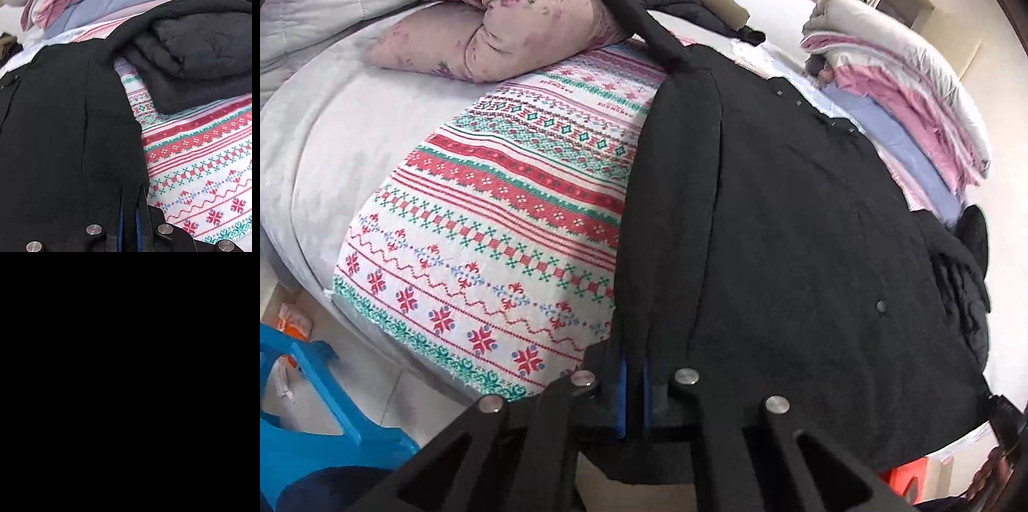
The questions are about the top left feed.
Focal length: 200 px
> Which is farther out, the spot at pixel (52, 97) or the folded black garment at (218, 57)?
spot at pixel (52, 97)
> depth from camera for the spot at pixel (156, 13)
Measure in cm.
34.1
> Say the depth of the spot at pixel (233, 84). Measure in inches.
9.7
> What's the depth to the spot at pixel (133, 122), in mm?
269
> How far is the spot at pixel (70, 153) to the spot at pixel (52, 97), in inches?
6.4
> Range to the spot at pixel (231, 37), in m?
0.226
